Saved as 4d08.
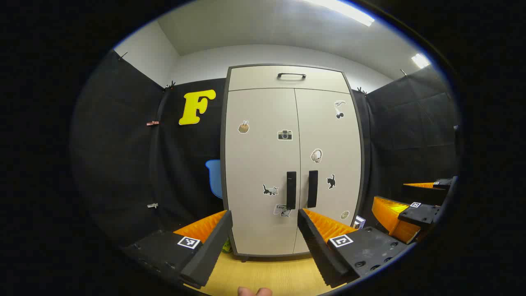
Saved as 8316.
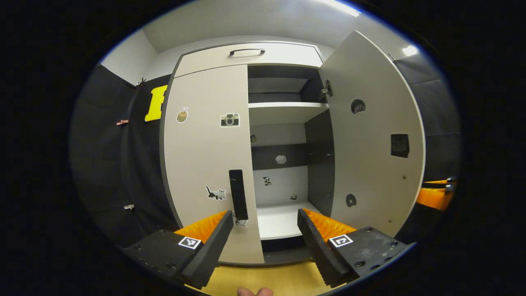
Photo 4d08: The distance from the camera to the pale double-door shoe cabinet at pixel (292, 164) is 0.428 m.
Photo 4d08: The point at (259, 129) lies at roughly 0.441 m from the camera.
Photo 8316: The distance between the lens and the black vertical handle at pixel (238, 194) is 0.279 m.
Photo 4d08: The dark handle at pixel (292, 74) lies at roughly 0.457 m from the camera.
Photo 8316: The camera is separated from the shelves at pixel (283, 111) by 0.410 m.
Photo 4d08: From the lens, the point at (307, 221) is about 0.110 m away.
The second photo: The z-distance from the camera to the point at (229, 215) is 0.135 m.
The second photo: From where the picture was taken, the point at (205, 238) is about 0.079 m away.
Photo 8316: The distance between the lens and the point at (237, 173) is 0.279 m.
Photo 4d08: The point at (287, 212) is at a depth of 0.421 m.
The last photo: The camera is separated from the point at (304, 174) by 0.640 m.
